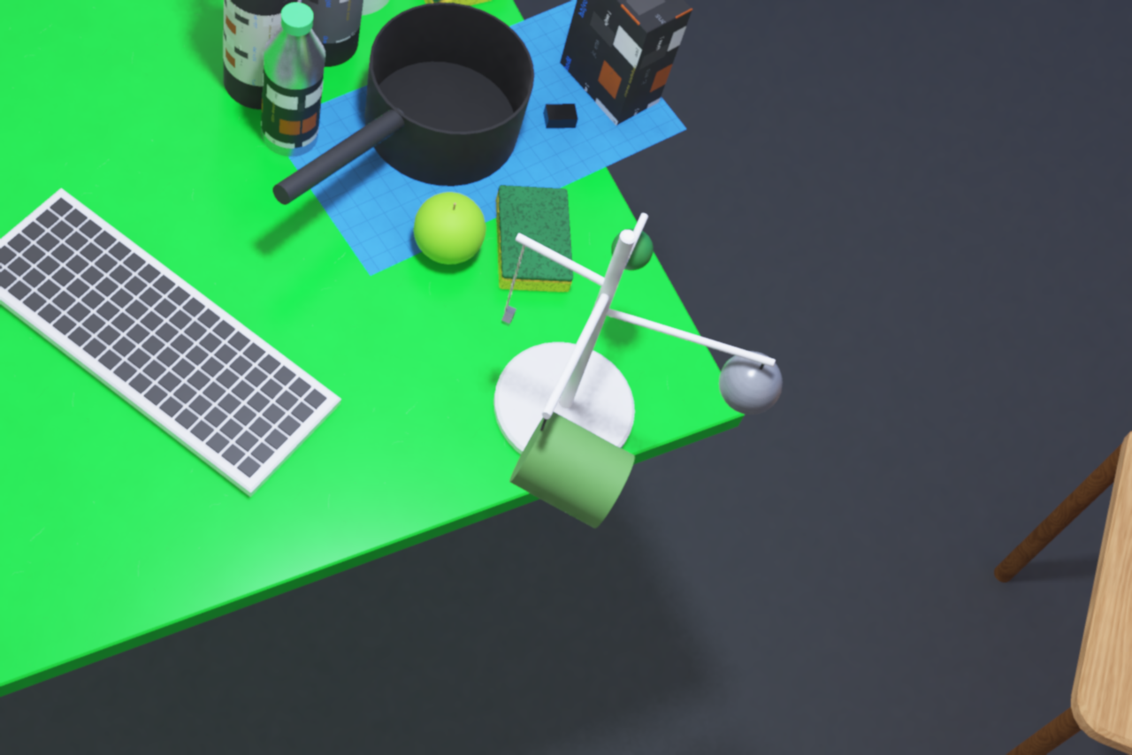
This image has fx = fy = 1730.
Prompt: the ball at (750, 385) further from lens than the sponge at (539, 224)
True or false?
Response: False

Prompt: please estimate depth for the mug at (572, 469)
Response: 143 cm

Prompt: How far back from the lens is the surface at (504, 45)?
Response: 183 cm

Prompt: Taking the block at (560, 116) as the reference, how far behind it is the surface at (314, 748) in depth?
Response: 40 cm

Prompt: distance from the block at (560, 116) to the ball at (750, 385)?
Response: 48 cm

